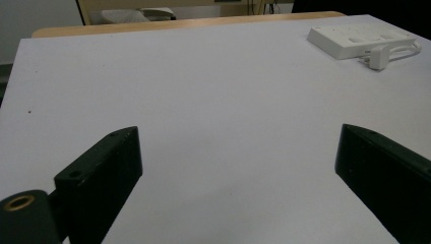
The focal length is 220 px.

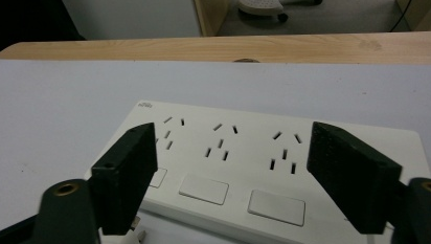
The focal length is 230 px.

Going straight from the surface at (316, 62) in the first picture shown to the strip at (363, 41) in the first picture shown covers 11 cm.
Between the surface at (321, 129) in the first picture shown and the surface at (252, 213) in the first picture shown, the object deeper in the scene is the surface at (321, 129) in the first picture shown.
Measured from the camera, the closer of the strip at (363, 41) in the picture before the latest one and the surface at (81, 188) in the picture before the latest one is the surface at (81, 188) in the picture before the latest one.
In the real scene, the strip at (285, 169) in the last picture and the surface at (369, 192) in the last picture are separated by 7 cm, point to point.
